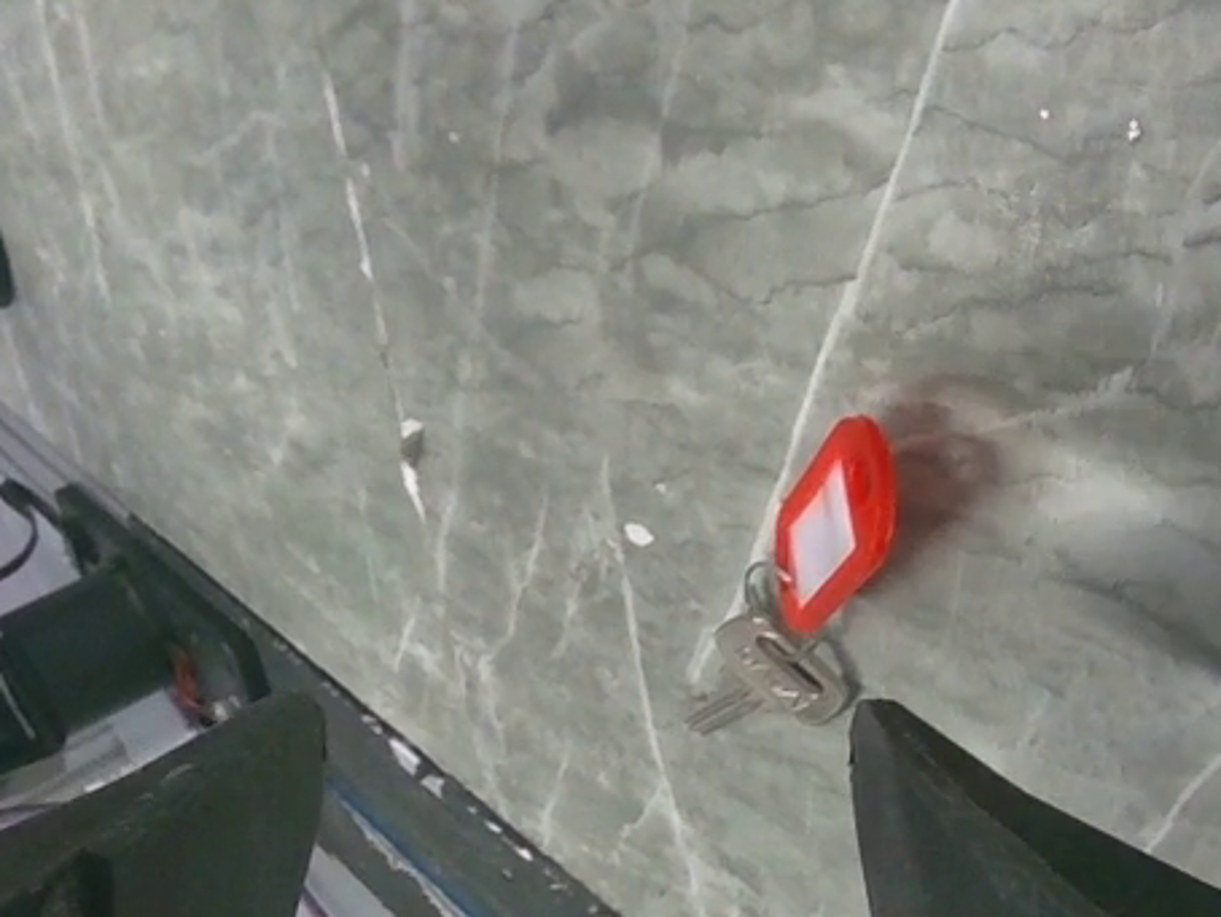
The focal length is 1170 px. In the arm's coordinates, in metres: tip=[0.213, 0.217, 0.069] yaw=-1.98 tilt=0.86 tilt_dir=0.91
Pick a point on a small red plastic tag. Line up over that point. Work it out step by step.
Small red plastic tag: at (837, 512)
Where the gripper would land: (820, 569)
Offset right in the image ≈ 0.001 m
Offset up in the image ≈ 0.010 m
Image right, in the arm's axes = (cos(yaw), sin(yaw)) = (cos(-1.98), sin(-1.98)) = (-0.398, -0.917)
Image up, in the arm's axes = (-sin(yaw), cos(yaw)) = (0.917, -0.398)
Move = offset right × image right + offset up × image up = 0.001 × (-0.398, -0.917) + 0.010 × (0.917, -0.398) = (0.009, -0.005) m
New position = tip + move = (0.213, 0.217) + (0.009, -0.005) = (0.222, 0.212) m
Distance to move = √(0.009² + (-0.005)²) = 0.010 m
Already lined up (within 0.02 m)? 0.010 < 0.02, so yes
